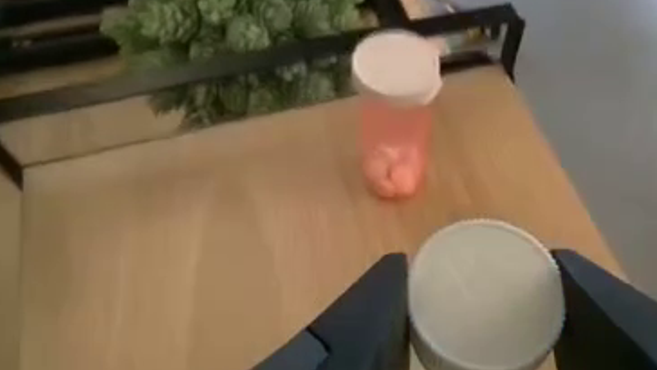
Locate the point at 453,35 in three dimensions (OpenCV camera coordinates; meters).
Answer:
(0.054, -0.064, 0.243)

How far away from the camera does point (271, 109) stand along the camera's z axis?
25.0 centimetres

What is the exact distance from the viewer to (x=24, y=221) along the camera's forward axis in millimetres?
225

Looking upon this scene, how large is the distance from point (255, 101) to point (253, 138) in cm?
2.1

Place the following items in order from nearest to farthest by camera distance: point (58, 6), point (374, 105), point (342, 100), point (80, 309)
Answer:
point (374, 105), point (80, 309), point (342, 100), point (58, 6)

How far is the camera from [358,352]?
0.224 ft

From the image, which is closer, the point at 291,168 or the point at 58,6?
the point at 291,168

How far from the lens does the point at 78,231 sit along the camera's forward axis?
0.220 m

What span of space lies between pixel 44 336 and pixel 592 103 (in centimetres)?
160.1

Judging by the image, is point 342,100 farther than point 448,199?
Yes

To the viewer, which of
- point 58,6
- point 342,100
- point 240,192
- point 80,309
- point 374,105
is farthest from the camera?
point 58,6

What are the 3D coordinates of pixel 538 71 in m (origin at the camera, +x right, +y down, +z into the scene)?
(0.611, -0.332, 1.624)

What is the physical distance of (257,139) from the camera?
238 mm

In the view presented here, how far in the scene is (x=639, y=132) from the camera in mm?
1474

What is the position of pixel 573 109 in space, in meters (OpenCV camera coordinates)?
(0.679, -0.211, 1.538)

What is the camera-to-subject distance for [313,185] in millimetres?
224

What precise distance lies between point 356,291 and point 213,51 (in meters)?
0.257

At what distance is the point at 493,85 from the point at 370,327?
7.62 inches

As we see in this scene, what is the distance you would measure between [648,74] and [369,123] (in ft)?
5.583

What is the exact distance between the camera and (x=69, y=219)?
8.80 inches

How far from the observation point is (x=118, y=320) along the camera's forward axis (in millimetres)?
201

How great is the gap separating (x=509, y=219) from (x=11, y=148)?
0.592 ft

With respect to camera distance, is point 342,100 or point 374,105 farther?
point 342,100
